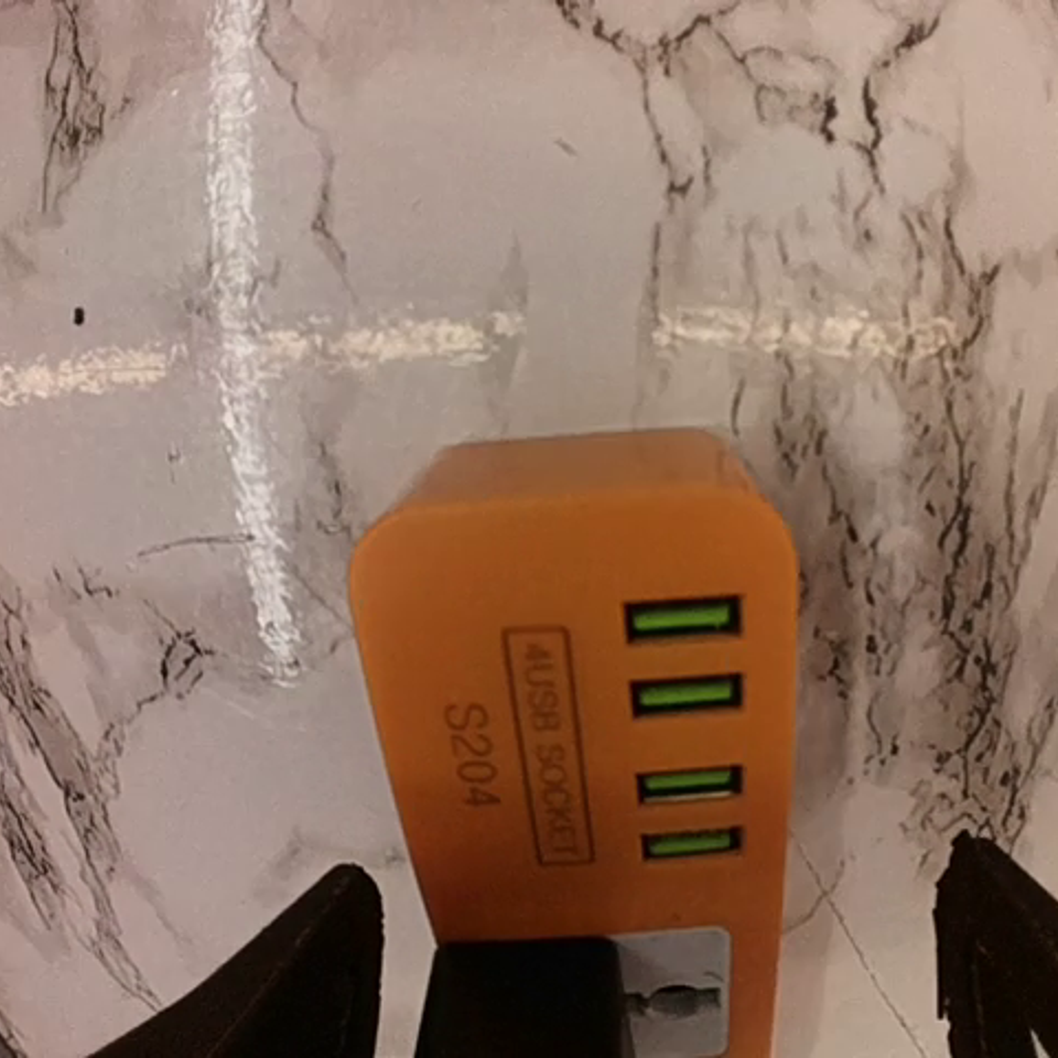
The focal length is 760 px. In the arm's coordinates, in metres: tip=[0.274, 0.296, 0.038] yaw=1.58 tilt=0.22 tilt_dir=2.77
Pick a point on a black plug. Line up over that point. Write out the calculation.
Black plug: at (516, 997)
Where the gripper would land: (649, 908)
Gap right in the image ≈ -0.018 m
Gap up in the image ≈ -0.006 m
Image right, in the arm's axes = (cos(yaw), sin(yaw)) = (cos(1.58), sin(1.58)) = (-0.009, 1.000)
Image up, in the arm's axes = (-sin(yaw), cos(yaw)) = (-1.000, -0.009)
Move = gap right × image right + gap up × image up = -0.018 × (-0.009, 1.000) + (-0.006) × (-1.000, -0.009) = (0.006, -0.018) m
New position = tip + move = (0.274, 0.296) + (0.006, -0.018) = (0.280, 0.278) m
Distance to move = √(0.006² + (-0.018)²) = 0.019 m
Lined up already (within 0.02 m)? 0.019 < 0.02, so yes
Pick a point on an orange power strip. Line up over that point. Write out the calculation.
Orange power strip: at (571, 684)
Where the gripper would land: (649, 908)
Gap right in the image ≈ -0.009 m
Gap up in the image ≈ 0.036 m
Image right, in the arm's axes = (cos(yaw), sin(yaw)) = (cos(1.58), sin(1.58)) = (-0.009, 1.000)
Image up, in the arm's axes = (-sin(yaw), cos(yaw)) = (-1.000, -0.009)
Move = gap right × image right + gap up × image up = -0.009 × (-0.009, 1.000) + 0.036 × (-1.000, -0.009) = (-0.036, -0.009) m
New position = tip + move = (0.274, 0.296) + (-0.036, -0.009) = (0.238, 0.287) m
Distance to move = √((-0.036)² + (-0.009)²) = 0.037 m
Lined up already (within 0.02 m)? 0.037 ≥ 0.02, so no
